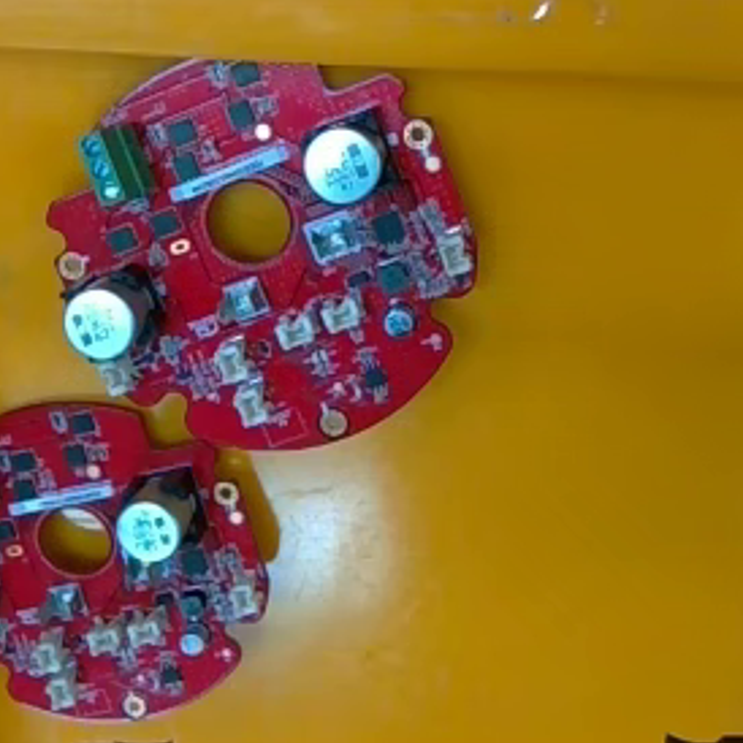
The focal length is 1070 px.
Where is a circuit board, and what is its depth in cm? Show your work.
Location: (372, 210)
Endpoints: (67, 245), (473, 266)
Apparent size = √((473 - 67)² + (266 - 245)²) = 407 px
Actual size ≈ 9.2 cm
Depth = focal length × actual size / apparent size = 1070 × 9.2 / 407 = 24.2 cm
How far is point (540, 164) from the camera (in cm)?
23.8
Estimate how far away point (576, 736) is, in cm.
30.6
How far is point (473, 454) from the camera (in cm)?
26.8
